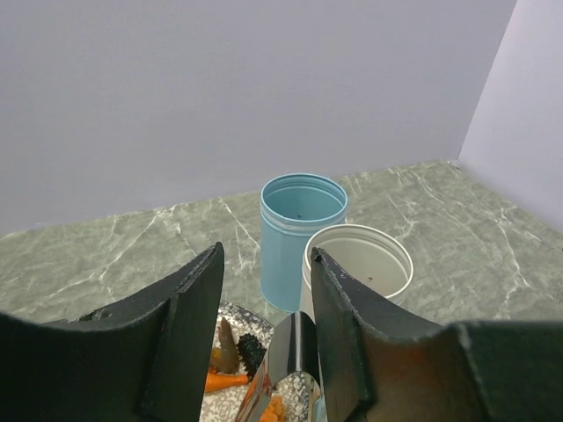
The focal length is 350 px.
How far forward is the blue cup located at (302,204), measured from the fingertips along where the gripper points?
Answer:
About 23.2cm.
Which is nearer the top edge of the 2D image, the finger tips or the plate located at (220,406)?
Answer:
The finger tips.
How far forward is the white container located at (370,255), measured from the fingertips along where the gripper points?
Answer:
About 12.9cm.
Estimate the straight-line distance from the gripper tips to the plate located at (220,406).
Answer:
About 27.8cm.
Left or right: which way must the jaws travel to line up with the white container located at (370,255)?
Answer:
Right.
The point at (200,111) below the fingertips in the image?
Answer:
No.
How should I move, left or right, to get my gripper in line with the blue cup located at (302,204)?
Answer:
Right.
